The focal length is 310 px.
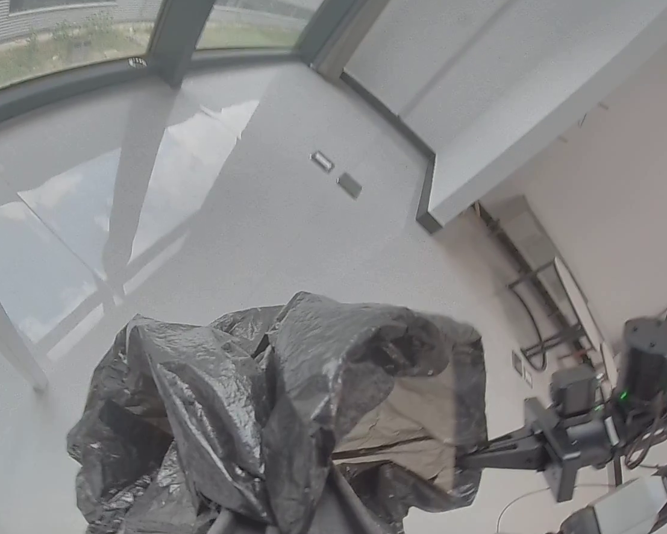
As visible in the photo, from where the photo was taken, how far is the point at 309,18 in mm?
1914

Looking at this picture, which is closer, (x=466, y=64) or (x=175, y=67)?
(x=175, y=67)

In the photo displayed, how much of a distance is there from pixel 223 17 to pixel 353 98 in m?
1.389

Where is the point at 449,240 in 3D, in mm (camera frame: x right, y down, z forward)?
(740, -169, 1961)

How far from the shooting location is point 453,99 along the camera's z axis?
2.372m

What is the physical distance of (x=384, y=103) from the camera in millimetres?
2547

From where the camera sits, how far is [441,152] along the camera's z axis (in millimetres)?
2559

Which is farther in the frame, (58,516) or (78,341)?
(78,341)

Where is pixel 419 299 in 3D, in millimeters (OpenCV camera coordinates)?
(373, 135, 1337)

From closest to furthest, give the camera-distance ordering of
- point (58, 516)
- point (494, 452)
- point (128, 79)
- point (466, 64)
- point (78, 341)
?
point (494, 452) → point (58, 516) → point (78, 341) → point (128, 79) → point (466, 64)

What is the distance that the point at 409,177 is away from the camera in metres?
2.107

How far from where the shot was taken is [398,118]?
8.468 ft

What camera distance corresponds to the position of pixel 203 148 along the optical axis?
0.989 m

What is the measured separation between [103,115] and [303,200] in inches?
30.15

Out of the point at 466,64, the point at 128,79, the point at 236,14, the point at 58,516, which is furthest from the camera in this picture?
the point at 466,64

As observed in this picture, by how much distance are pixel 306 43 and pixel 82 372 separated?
2.573 m

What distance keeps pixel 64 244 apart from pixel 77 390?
333mm

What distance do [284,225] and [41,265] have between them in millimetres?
720

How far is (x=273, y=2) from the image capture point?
1.420 metres

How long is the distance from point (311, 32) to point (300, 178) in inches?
64.58

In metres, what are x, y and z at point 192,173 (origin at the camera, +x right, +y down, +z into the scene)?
(-0.432, -0.298, 0.895)

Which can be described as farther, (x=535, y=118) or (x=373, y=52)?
(x=373, y=52)

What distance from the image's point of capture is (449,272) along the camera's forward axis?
5.533ft
